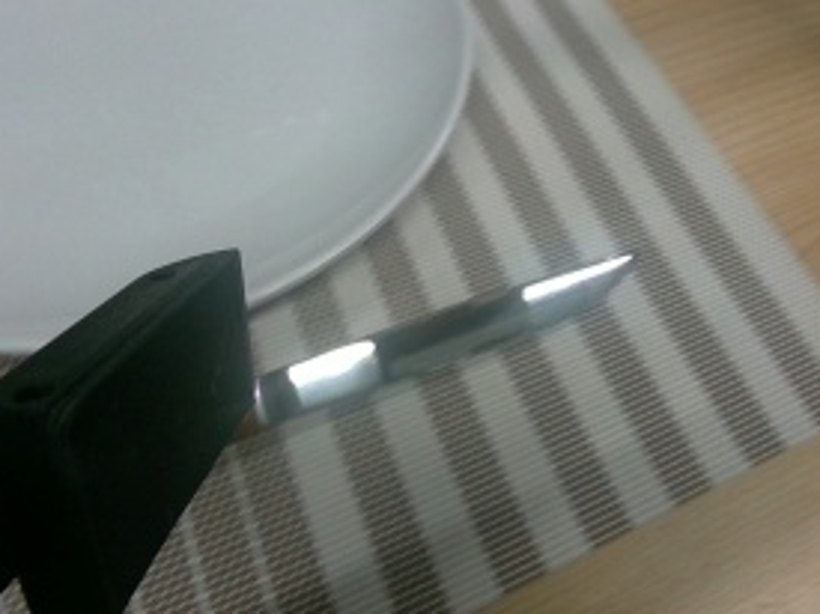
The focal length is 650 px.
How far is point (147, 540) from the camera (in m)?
0.068
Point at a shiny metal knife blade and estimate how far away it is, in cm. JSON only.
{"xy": [439, 338], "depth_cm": 16.8}
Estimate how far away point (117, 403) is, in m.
0.063
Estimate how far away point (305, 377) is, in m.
0.160
